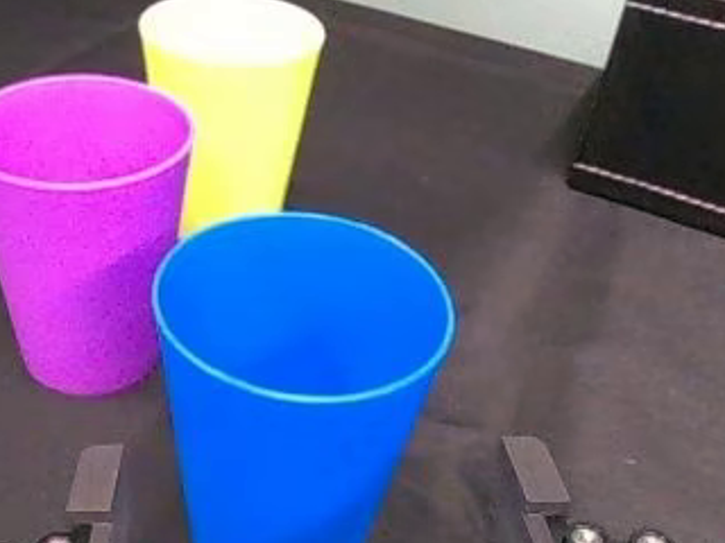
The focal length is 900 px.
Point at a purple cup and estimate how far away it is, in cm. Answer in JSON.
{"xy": [78, 234], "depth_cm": 22.9}
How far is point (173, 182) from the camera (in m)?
0.23
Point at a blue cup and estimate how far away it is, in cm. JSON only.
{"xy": [304, 401], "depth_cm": 16.1}
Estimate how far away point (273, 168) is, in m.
0.32
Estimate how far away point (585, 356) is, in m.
0.30
